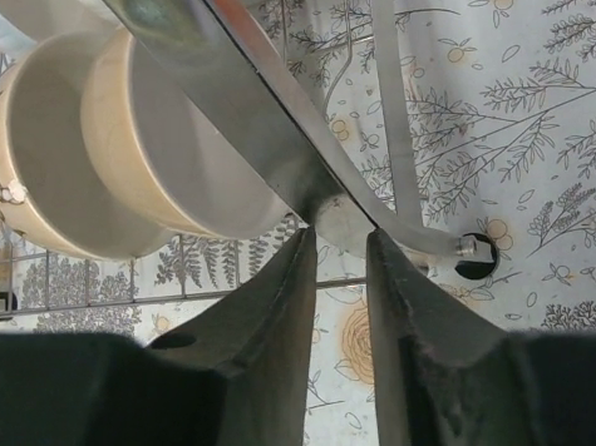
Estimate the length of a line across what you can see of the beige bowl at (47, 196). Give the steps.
Physical span ≈ 9.2 cm
Edges: (25, 59), (91, 257)
Span in the image = sqrt((91 - 25)^2 + (257 - 59)^2) = 209 px
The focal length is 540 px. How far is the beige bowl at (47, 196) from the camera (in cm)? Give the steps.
Depth = focal length * physical span / span in the image = 540 * 9.2 / 209 = 23.8 cm
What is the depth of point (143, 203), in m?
0.215
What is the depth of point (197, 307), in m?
0.348
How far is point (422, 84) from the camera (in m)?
0.303
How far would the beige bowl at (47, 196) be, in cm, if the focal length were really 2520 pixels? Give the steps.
Depth = focal length * physical span / span in the image = 2520 * 9.2 / 209 = 110.9 cm
